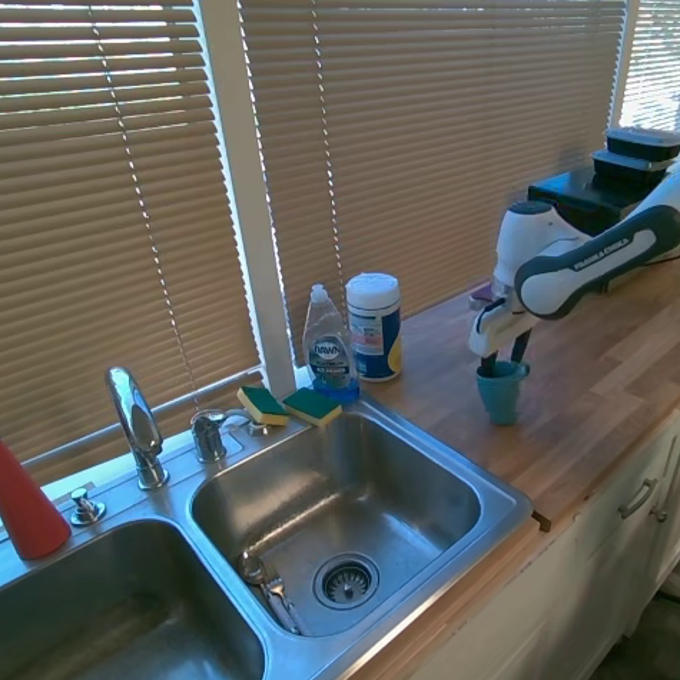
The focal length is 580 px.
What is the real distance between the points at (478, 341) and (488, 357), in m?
0.068
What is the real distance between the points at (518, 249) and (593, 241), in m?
0.160
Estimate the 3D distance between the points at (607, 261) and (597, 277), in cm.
2.6
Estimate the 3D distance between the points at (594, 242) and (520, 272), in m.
0.121
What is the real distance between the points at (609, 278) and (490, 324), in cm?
23.3
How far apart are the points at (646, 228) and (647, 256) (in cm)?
3.8
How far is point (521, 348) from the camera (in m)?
1.110
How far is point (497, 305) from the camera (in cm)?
97.0
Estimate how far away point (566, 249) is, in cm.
85.4
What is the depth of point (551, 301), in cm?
82.5
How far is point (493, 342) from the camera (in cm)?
99.2
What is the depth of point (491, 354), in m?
1.026
